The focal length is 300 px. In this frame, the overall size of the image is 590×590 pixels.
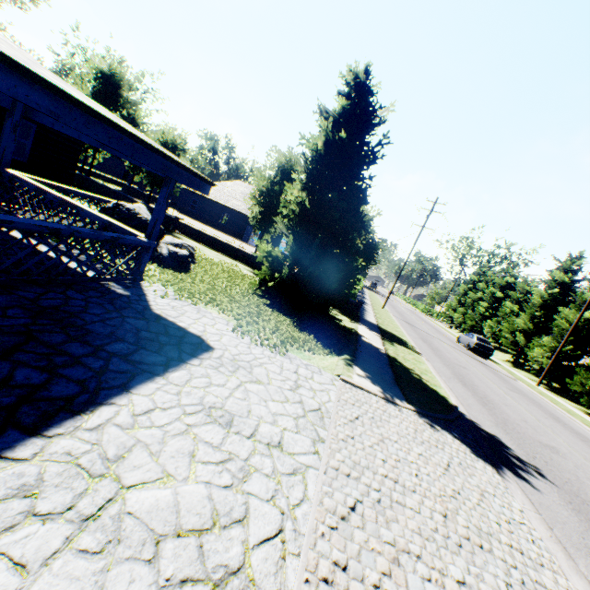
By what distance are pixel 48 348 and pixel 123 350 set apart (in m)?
0.85

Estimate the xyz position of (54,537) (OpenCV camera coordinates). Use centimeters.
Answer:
(-159, 161, 196)

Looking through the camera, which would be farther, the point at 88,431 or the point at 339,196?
the point at 339,196

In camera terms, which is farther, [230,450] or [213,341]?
[213,341]

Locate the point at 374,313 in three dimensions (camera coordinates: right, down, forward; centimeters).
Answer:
(607, 144, 2247)

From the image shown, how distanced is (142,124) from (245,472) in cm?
2592

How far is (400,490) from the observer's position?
3861mm

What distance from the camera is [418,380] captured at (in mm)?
9367

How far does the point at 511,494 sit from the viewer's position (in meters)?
5.02

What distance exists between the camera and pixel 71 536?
78.9 inches

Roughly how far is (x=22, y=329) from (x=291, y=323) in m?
6.73

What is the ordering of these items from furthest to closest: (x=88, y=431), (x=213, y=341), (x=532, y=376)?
(x=532, y=376), (x=213, y=341), (x=88, y=431)

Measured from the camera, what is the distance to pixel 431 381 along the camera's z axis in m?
9.97

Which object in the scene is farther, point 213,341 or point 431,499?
point 213,341

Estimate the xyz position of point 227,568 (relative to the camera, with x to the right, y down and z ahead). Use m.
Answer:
(-0.51, 2.05, 2.21)

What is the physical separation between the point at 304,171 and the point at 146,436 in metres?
11.9

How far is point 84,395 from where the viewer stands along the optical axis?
126 inches

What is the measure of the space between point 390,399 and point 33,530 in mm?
6193

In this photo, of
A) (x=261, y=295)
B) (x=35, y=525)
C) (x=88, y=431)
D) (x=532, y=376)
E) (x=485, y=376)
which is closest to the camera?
(x=35, y=525)

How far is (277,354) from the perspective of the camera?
21.9 ft

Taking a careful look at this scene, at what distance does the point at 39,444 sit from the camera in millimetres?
2494

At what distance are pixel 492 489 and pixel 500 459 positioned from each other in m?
1.80

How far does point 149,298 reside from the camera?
6.63 metres
